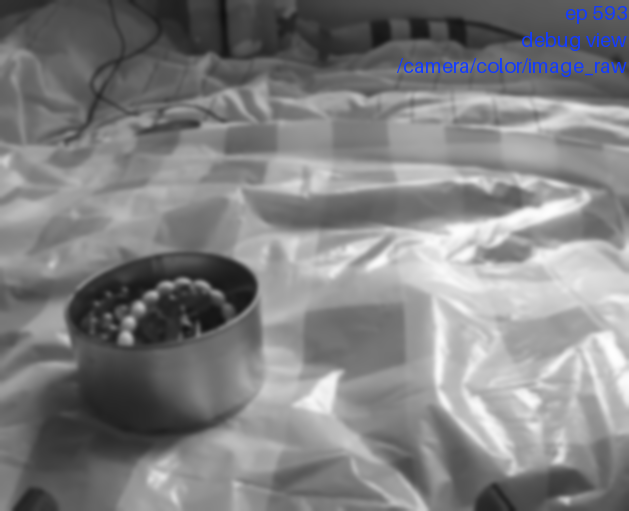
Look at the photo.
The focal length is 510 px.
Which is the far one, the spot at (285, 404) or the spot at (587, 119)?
spot at (587, 119)
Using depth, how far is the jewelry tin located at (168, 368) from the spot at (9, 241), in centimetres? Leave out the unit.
24.3
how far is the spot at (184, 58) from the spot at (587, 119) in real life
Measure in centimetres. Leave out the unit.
61.0
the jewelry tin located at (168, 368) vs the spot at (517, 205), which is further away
spot at (517, 205)
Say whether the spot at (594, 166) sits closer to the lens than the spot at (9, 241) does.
no
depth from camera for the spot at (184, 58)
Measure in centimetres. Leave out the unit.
78.6
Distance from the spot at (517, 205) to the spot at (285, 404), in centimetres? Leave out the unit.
29.5
